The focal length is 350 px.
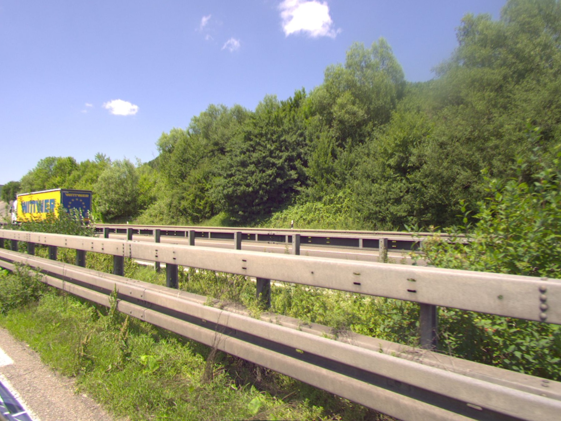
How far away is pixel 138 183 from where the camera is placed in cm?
4963

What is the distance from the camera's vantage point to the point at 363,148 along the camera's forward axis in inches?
1195

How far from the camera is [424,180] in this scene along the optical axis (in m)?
21.0

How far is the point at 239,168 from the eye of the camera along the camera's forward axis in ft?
102

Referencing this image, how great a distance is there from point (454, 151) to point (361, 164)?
7561 millimetres

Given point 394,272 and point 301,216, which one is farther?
point 301,216

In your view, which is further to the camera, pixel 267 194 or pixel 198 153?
pixel 198 153

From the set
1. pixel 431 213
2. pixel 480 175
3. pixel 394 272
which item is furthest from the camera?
pixel 431 213

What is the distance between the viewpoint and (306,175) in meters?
30.7

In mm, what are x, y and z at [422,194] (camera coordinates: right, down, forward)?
(8613, -963, 21557)

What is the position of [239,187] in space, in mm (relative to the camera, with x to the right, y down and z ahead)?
(-3750, -2001, 31422)

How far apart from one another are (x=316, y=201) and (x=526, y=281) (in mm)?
21567

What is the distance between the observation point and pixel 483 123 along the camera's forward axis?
20.6 meters

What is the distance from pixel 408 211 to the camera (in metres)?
22.7

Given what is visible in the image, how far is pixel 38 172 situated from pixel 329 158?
222 ft

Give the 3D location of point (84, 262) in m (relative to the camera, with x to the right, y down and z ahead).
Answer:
(-3.91, 1.01, 6.82)

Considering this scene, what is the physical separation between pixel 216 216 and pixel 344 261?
90.0ft

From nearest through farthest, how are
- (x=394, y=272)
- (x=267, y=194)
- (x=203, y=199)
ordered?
(x=394, y=272), (x=267, y=194), (x=203, y=199)

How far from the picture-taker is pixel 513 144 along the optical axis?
61.9 feet

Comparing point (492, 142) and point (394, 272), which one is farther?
point (492, 142)

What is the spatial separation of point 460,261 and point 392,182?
2156 centimetres

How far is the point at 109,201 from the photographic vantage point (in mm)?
47119

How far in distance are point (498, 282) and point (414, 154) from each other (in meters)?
14.6
